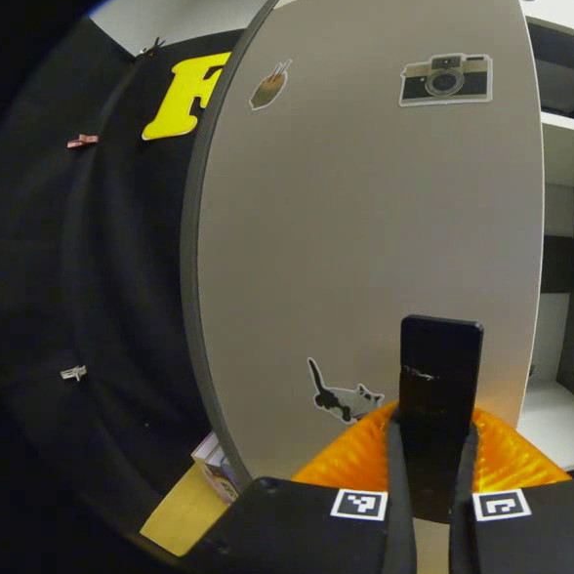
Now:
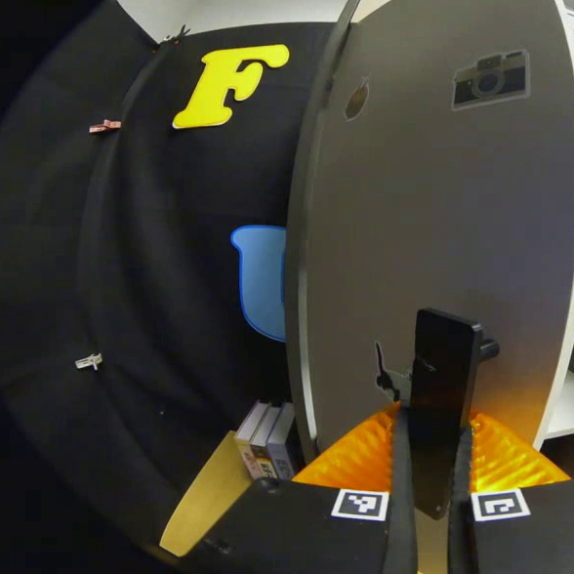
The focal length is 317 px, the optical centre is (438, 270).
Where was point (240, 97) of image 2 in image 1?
[207, 103]
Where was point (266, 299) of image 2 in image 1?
hidden
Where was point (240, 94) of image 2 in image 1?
[205, 101]
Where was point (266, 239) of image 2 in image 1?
hidden
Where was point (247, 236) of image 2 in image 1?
hidden
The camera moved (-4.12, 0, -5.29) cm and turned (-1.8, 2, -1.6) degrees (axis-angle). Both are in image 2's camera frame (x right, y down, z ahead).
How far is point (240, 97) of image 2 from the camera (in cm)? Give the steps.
Match in image 1: (207, 103)
Lens distortion: too large to triangulate
Depth ≈ 32.7 cm
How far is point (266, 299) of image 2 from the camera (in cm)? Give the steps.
Match in image 1: hidden, so can't triangulate
Depth ≈ 40.1 cm
